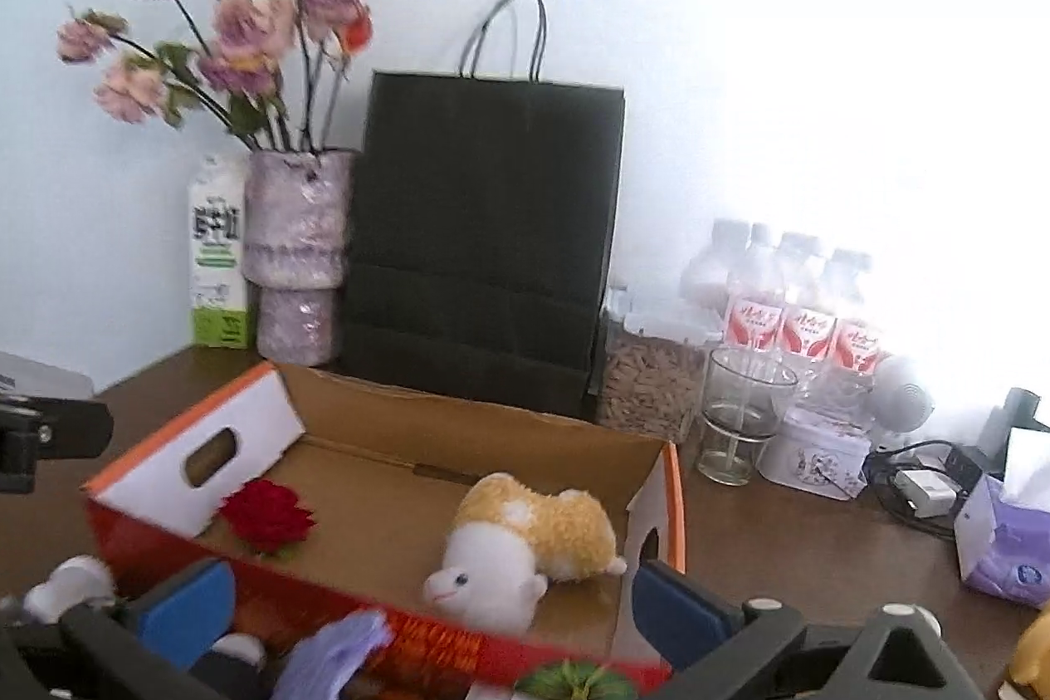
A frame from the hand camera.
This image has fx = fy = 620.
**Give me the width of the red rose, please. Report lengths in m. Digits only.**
0.050

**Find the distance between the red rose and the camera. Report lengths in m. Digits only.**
0.393

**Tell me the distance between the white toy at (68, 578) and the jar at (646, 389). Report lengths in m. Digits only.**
0.507

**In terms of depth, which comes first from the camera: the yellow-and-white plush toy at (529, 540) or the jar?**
yellow-and-white plush toy

